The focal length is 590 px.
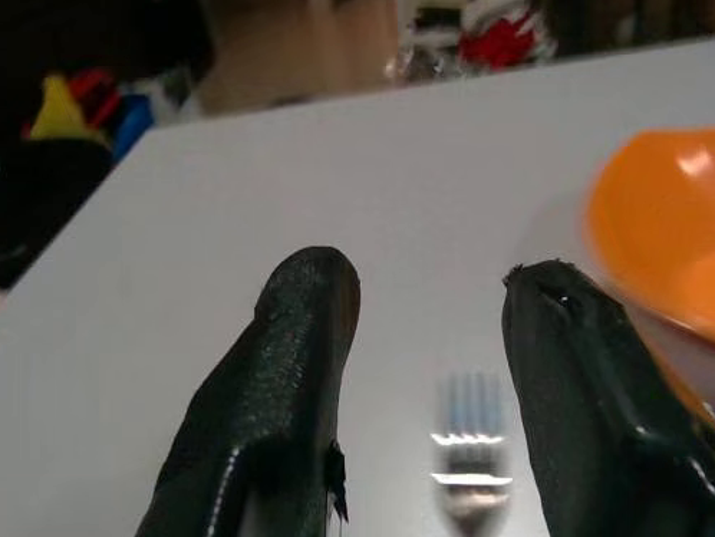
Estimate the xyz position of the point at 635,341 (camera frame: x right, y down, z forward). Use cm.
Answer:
(3.4, 0.9, 7.0)

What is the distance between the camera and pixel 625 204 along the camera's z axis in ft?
1.044

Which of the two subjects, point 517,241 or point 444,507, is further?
point 517,241

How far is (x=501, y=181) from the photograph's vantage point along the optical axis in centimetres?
44.3

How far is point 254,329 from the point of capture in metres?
0.077

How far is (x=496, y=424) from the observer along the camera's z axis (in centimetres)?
27.5

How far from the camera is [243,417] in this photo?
0.063 meters

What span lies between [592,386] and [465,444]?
0.710 ft

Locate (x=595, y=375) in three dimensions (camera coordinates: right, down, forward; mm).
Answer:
(27, 12, 67)

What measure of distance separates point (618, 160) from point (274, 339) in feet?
1.007

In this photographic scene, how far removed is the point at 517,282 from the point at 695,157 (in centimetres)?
29.8

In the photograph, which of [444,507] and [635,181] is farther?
[635,181]

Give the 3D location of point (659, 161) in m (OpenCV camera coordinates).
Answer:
(0.176, -0.062, 0.331)

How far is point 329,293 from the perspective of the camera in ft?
0.275

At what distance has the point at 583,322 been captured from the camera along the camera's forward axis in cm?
7.3

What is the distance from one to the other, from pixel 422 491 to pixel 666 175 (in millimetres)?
225

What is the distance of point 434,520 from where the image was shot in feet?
0.811

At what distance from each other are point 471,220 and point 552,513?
341mm

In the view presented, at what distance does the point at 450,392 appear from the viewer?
295 millimetres
